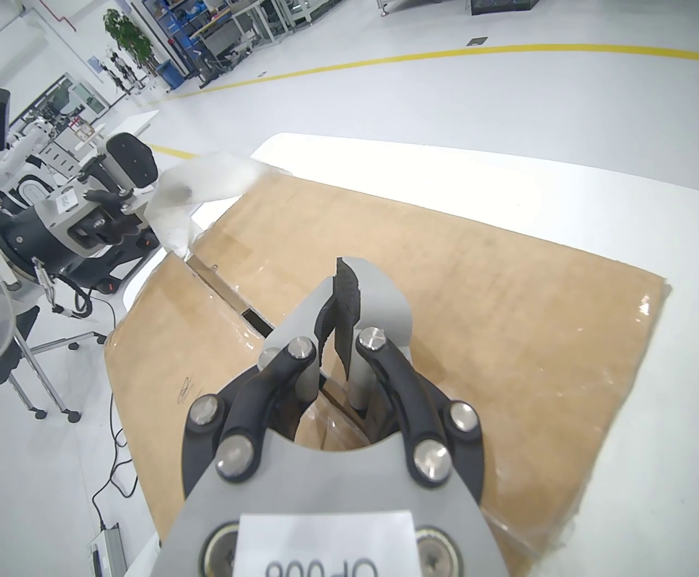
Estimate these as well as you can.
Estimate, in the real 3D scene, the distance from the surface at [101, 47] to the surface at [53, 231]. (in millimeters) approximately 6815 mm
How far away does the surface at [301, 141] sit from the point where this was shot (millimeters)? approximately 633 mm
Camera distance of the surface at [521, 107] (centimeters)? approximately 124.5 cm
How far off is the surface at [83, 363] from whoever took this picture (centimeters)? approximately 164.3 cm
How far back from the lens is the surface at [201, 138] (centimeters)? approximately 277.6 cm
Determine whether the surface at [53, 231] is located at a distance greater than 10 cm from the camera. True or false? true
